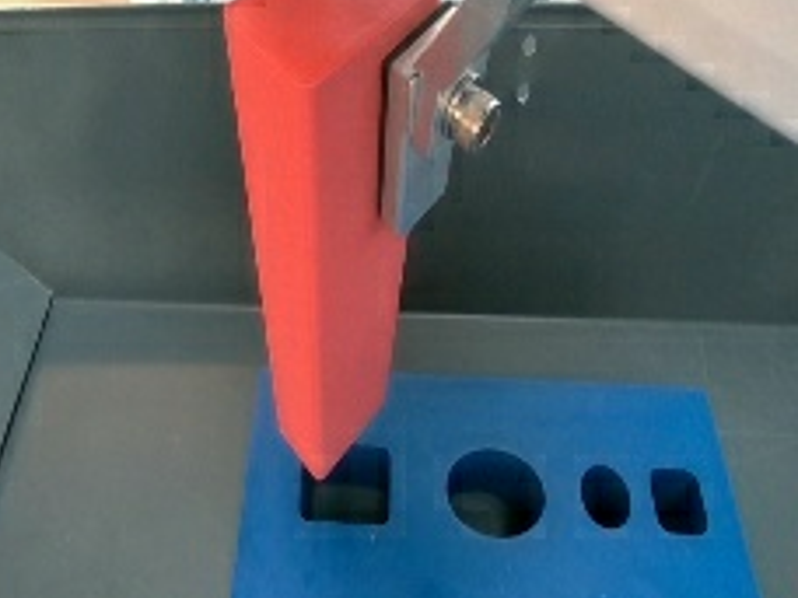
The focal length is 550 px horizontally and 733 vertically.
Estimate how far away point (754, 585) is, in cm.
23.4
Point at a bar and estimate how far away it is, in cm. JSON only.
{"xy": [320, 201], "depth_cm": 12.6}
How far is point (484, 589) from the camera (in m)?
0.239
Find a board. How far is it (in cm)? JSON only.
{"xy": [411, 564], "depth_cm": 24.4}
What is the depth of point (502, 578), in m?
0.240
